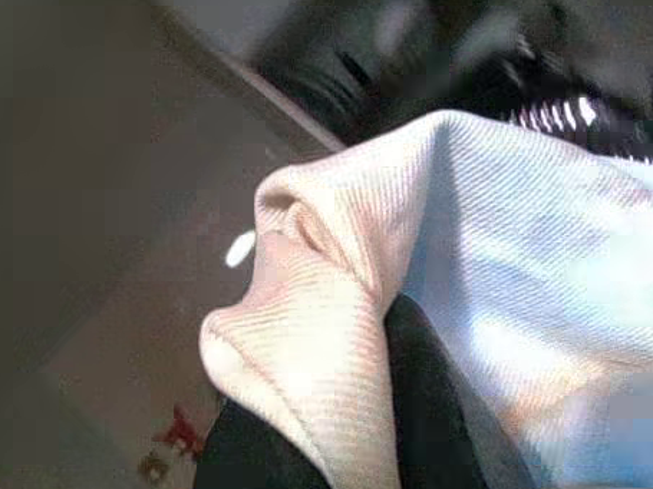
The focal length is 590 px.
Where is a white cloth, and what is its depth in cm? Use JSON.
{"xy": [567, 271], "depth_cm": 10.3}
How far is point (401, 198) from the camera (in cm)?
8.6
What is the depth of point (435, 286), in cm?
10.5
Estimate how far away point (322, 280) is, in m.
0.071
